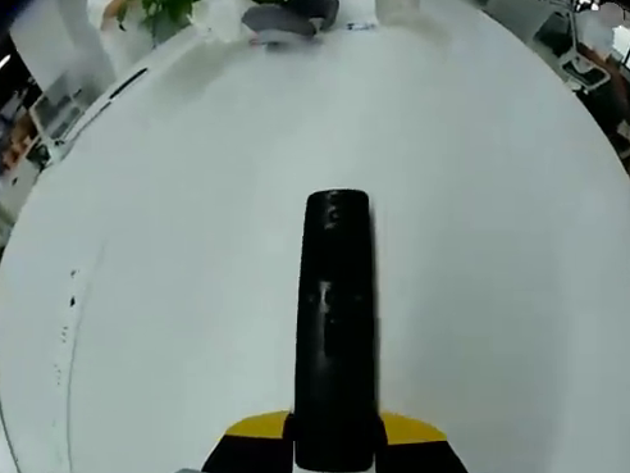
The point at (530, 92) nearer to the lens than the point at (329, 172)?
no

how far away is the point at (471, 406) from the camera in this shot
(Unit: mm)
About 106 mm.

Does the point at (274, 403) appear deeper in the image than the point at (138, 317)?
no

